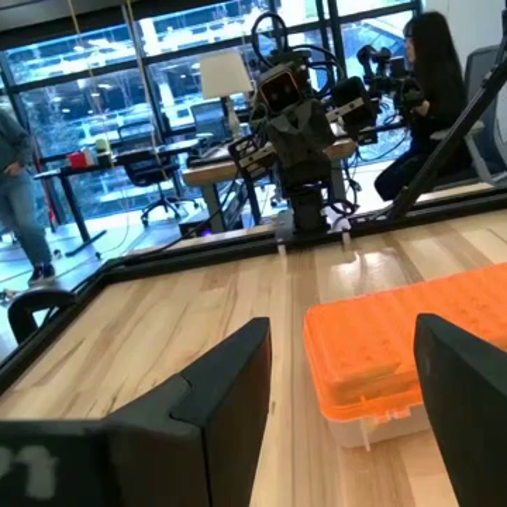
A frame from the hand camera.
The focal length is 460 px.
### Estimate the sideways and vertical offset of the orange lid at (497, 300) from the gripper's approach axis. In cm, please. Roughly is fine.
right: 14, then down: 10

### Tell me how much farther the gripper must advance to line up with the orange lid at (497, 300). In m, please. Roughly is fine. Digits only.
0.23

